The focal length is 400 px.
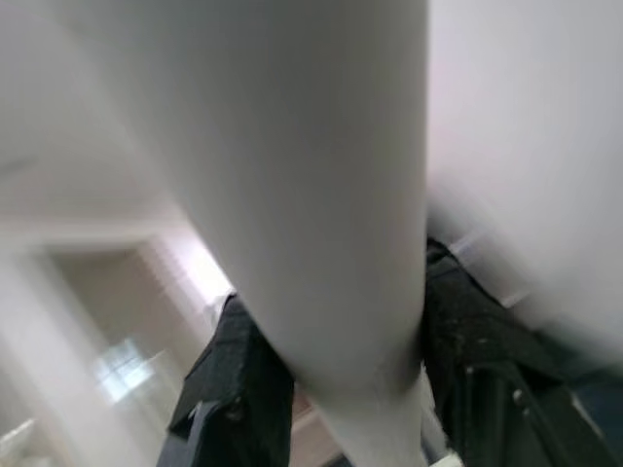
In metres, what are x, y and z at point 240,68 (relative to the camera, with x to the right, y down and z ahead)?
(-0.007, -0.017, 0.041)

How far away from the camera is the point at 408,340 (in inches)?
2.73

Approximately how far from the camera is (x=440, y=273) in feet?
0.246

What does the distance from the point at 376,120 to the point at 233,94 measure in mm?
17

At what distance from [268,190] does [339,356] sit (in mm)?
31

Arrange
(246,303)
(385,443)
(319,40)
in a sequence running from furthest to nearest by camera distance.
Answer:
1. (385,443)
2. (246,303)
3. (319,40)

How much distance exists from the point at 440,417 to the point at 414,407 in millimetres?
25

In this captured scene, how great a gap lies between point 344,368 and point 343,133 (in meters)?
0.041

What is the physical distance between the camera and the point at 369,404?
3.06 inches

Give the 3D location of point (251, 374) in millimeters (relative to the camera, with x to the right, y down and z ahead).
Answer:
(-9, 23, 61)

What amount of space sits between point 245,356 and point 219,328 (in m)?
0.010

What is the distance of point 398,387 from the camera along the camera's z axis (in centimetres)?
7.7

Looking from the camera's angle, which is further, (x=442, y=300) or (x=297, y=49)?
(x=442, y=300)

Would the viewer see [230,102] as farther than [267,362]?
No

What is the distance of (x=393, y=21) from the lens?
1.67 inches

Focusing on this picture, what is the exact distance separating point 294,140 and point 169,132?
0.053 feet

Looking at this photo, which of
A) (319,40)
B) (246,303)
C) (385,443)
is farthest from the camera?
(385,443)

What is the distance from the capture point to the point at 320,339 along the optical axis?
0.203ft

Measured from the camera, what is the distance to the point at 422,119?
0.182 ft

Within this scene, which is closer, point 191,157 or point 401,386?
point 191,157

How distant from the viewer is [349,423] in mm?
85

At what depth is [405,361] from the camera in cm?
7.3

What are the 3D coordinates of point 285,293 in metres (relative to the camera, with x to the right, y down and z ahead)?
(-0.004, 0.009, 0.057)
